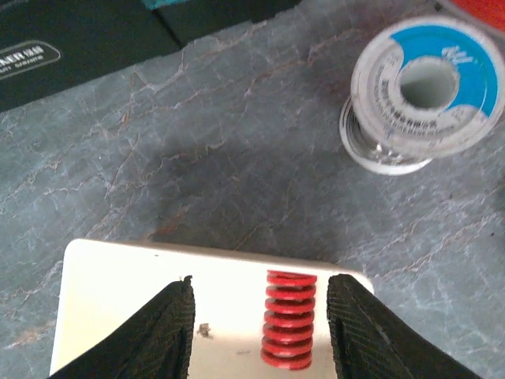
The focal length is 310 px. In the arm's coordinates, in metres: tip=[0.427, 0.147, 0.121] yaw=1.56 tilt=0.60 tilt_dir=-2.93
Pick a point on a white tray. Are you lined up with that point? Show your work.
White tray: pixel (118, 292)
Spot straight below the gripper: (279, 259)
Gap right in the image: about -0.106 m
Gap up in the image: about -0.023 m
Image right, in the arm's axes = (cos(yaw), sin(yaw)) = (cos(1.56), sin(1.56)) = (0.011, 1.000)
Image up, in the arm's axes = (-sin(yaw), cos(yaw)) = (-1.000, 0.011)
Move = gap right * image right + gap up * image up = -0.106 * (0.011, 1.000) + (-0.023) * (-1.000, 0.011) = (0.022, -0.106) m
New position = tip + move = (0.427, 0.147) + (0.022, -0.106) = (0.449, 0.041) m
Distance to move = sqrt(0.022^2 + (-0.106)^2) = 0.108 m
Lined up (within 0.02 m)? 0.108 >= 0.02, so no
